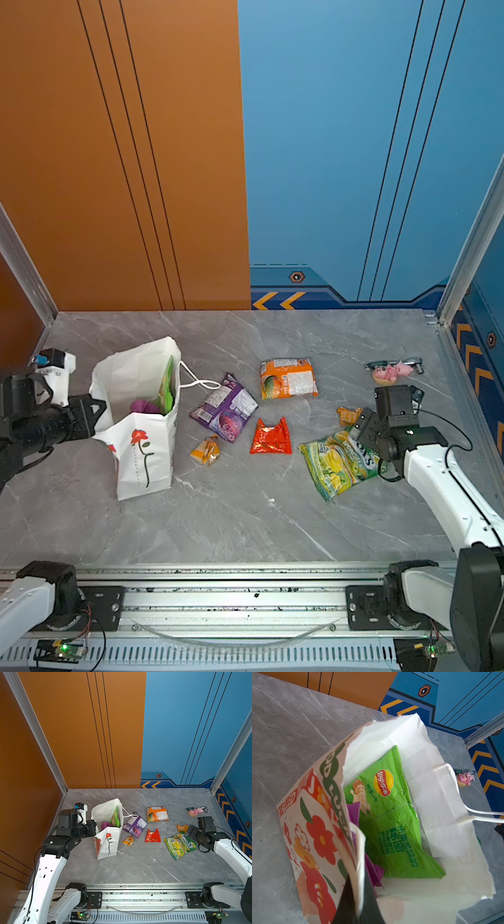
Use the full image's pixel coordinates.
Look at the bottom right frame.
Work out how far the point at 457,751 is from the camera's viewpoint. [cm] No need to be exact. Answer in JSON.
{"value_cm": 76}
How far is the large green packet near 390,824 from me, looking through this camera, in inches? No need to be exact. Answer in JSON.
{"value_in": 9}
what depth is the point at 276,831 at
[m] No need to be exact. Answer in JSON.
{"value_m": 0.28}
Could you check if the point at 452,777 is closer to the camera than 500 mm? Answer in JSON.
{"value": true}
